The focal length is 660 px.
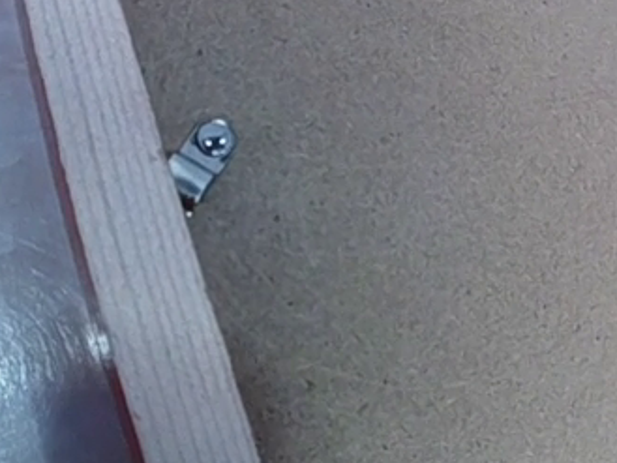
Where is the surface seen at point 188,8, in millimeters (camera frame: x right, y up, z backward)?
(-23, 44, -124)

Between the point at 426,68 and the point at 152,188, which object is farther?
the point at 426,68

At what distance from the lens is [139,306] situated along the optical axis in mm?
104

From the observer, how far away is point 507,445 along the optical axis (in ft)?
0.378

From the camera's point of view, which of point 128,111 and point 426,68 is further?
point 426,68

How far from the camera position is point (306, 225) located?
0.116 m

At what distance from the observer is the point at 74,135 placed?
10.7cm

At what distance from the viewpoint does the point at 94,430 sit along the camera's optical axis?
10.0 cm

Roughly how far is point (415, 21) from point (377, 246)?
0.052 m

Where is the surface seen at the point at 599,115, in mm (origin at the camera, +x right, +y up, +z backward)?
(69, 28, -146)

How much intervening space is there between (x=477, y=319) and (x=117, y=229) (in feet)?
0.218

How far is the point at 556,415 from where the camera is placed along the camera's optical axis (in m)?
0.120

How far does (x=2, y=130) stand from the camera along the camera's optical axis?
0.109m

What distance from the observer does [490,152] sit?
132 mm

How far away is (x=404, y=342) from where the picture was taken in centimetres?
11.5

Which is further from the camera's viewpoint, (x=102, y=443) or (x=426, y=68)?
(x=426, y=68)

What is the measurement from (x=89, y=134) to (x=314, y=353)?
0.053 m

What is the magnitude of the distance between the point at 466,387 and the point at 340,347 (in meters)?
0.025

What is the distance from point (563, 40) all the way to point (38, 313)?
0.132 meters

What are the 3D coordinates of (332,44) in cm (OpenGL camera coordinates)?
(0.5, 3.7, -12.8)

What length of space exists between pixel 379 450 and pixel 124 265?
0.053 meters
